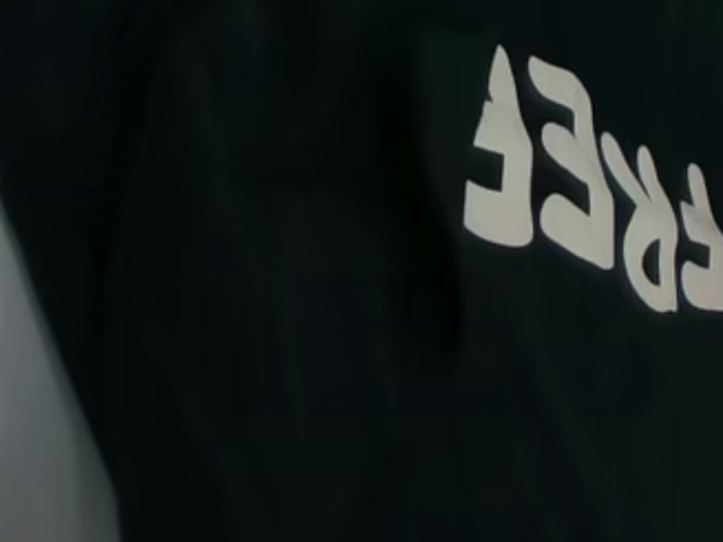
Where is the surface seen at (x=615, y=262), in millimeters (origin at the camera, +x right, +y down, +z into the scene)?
(65, -2, 345)

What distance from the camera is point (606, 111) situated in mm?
364

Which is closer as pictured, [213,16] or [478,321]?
[213,16]

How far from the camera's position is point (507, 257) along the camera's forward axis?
11.95 inches

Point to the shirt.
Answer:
(323, 151)

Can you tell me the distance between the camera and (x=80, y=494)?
0.197 meters

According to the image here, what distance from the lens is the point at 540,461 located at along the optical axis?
0.289 meters

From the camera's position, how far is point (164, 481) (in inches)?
7.55

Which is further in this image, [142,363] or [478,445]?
[478,445]

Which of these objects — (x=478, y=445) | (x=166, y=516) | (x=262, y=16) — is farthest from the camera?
(x=478, y=445)

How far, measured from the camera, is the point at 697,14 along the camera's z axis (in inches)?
17.02

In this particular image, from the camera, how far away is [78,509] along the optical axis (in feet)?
0.642

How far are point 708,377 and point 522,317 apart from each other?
0.317 feet

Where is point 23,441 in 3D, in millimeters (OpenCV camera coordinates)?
(-48, 24, 190)

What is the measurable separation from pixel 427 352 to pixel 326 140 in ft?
0.148

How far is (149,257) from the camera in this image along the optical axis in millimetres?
196

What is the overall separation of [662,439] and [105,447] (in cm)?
18.4

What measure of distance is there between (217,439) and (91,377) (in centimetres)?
2.0
